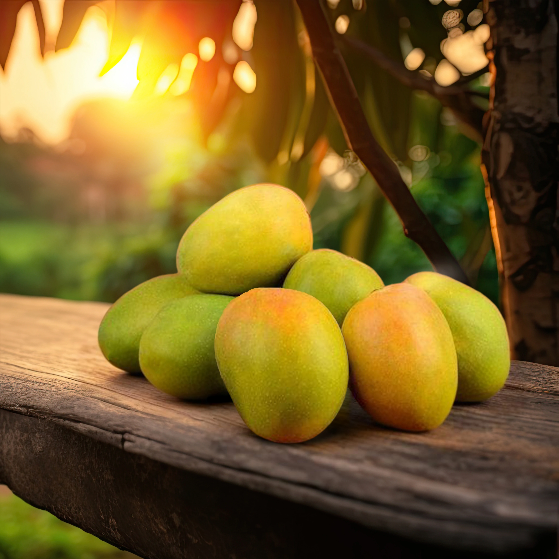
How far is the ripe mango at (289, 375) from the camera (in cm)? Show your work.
Opposite edges: (281, 287), (281, 443)
Physical size ≈ 11.1 cm
Size in the image = 443 − 287 = 156 px
Focal length ≈ 620 px
Distance = focal length × physical size ÷ size in the image = 620 × 11.1 ÷ 156 = 44.1 cm
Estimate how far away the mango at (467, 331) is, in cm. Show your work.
Opposite edges: (431, 271), (486, 400)
Physical size ≈ 12.1 cm
Size in the image = √((486 − 431)² + (400 − 271)²) = 140 px
Distance = focal length × physical size ÷ size in the image = 620 × 12.1 ÷ 140 = 53.6 cm
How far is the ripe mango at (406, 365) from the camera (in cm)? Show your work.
Opposite edges: (402, 282), (403, 430)
Physical size ≈ 11.1 cm
Size in the image = √((403 − 402)² + (430 − 282)²) = 148 px
Distance = focal length × physical size ÷ size in the image = 620 × 11.1 ÷ 148 = 46.5 cm
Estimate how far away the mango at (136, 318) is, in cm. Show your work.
Opposite edges: (177, 273), (110, 363)
Physical size ≈ 11.9 cm
Size in the image = √((177 − 110)² + (363 − 273)²) = 112 px
Distance = focal length × physical size ÷ size in the image = 620 × 11.9 ÷ 112 = 65.9 cm
